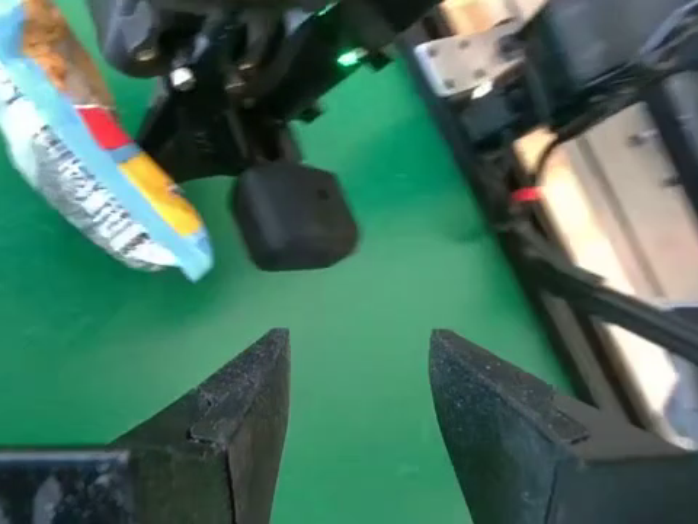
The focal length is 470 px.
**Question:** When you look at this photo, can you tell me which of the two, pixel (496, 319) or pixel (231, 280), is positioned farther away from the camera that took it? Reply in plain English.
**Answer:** When pixel (496, 319) and pixel (231, 280) are compared by camera distance, the farther is pixel (496, 319).

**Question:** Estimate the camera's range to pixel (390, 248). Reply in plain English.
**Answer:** Pixel (390, 248) is at a depth of 35.6 cm.

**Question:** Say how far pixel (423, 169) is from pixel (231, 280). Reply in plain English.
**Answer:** Taking depth into account, pixel (423, 169) and pixel (231, 280) are 20.2 cm apart.

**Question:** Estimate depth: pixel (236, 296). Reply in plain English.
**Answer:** From the lens, pixel (236, 296) is about 27.5 cm away.

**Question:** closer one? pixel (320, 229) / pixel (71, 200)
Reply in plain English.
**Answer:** In this photo, of pixel (320, 229) and pixel (71, 200), the one closer to the camera is pixel (71, 200).

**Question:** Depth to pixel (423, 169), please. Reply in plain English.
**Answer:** From the viewpoint of this photo, pixel (423, 169) is 40.0 cm away.

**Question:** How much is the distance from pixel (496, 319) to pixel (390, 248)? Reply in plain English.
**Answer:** The 3D distance between pixel (496, 319) and pixel (390, 248) comes to 12.2 cm.

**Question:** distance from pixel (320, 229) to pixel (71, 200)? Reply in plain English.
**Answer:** Going straight from pixel (320, 229) to pixel (71, 200) covers 9.3 cm.

